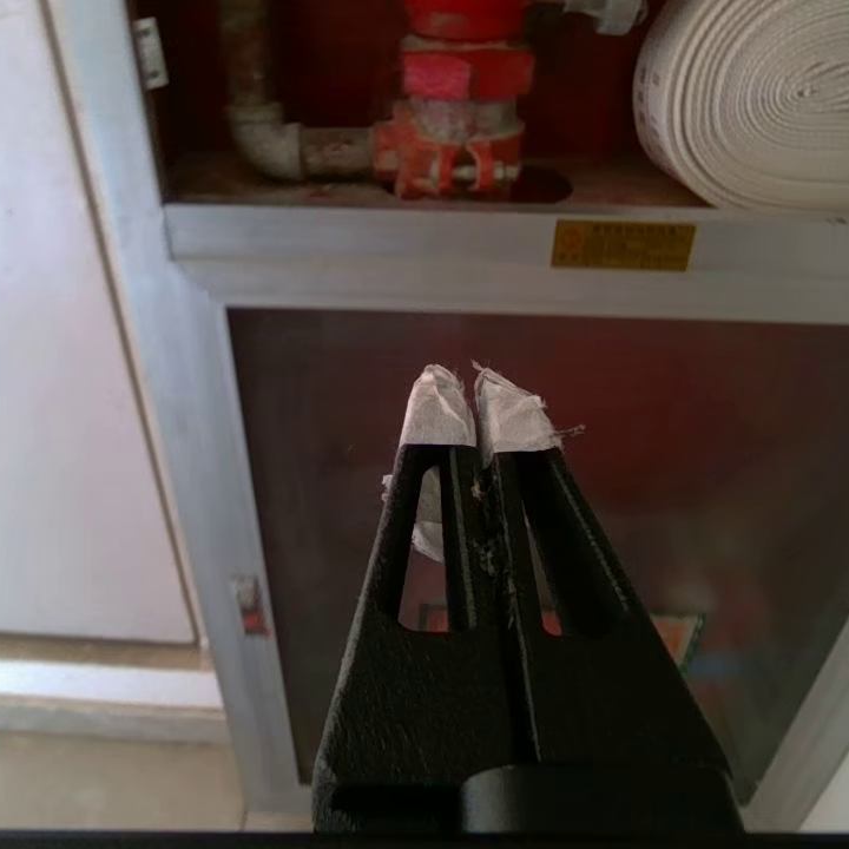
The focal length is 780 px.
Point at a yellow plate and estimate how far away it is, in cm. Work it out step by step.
Position in the image: (624, 244)
Endpoints: (553, 243), (693, 248)
Size in pixels = √((693 - 553)² + (248 - 243)²) = 140 px
Physical size ≈ 9.4 cm
Distance from the camera = focal length × physical size / size in pixels = 780 × 9.4 / 140 = 52.4 cm
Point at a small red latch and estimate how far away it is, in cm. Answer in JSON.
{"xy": [248, 604], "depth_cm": 76.3}
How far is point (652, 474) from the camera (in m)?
0.644
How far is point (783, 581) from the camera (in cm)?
71.6
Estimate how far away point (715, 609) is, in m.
0.742
